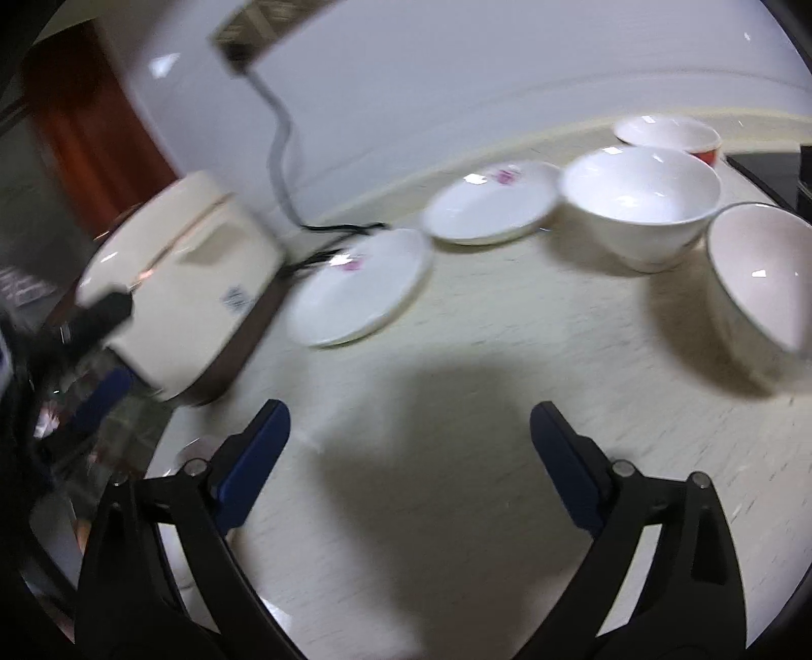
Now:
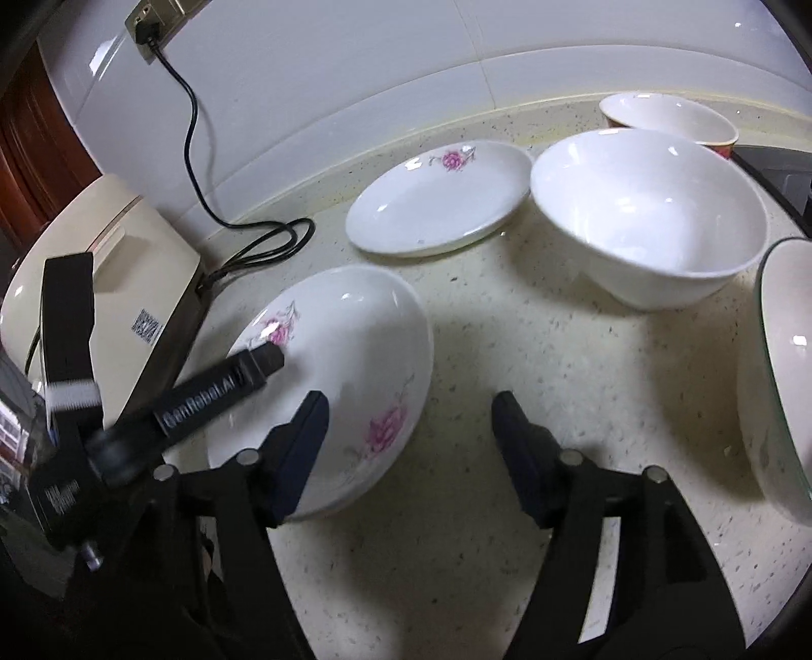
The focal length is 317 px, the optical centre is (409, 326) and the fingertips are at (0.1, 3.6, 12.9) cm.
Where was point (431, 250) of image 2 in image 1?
[491, 238]
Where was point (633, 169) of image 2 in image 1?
[637, 176]
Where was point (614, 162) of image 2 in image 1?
[622, 171]
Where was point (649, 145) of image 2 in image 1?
[644, 157]
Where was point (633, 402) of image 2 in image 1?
[640, 327]
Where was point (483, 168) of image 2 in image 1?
[530, 182]
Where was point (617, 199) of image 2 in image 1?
[623, 196]
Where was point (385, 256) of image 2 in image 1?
[455, 243]
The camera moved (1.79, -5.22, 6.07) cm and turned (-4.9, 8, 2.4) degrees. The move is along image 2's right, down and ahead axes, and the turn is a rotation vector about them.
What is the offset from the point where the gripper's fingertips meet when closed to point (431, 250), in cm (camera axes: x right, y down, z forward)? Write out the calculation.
Match in image 1: (491, 238)
Lens distortion: too large to triangulate
Depth: about 21.1 cm
Right of the camera = (x - centre x) * depth / focal length = (431 - 409) * 21.1 / 317 = 1.5 cm
Down from the camera = (y - centre y) * depth / focal length = (250 - 326) * 21.1 / 317 = -5.1 cm
From the fingertips = (right, down, depth) - fingertips = (1.5, -5.1, 21.1) - (0.1, 3.6, 12.9) = (1.4, -8.7, 8.2) cm
Would closing now pinch that exact spot? no
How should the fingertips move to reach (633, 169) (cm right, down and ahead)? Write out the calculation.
Match in image 1: (637, 176)
Lens distortion: too large to triangulate
Depth: about 15.0 cm
Right of the camera: about 14.8 cm
Down from the camera: about -10.3 cm
From the fingertips = (right, down, depth) - fingertips = (14.8, -10.3, 15.0) - (0.1, 3.6, 12.9) = (14.7, -13.9, 2.1) cm
Would closing now pinch that exact spot? no
